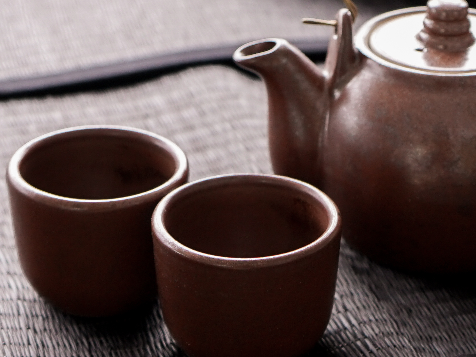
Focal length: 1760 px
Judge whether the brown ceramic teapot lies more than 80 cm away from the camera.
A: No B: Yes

A

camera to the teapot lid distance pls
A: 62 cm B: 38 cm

A

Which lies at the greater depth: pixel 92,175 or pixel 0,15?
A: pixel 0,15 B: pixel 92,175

A

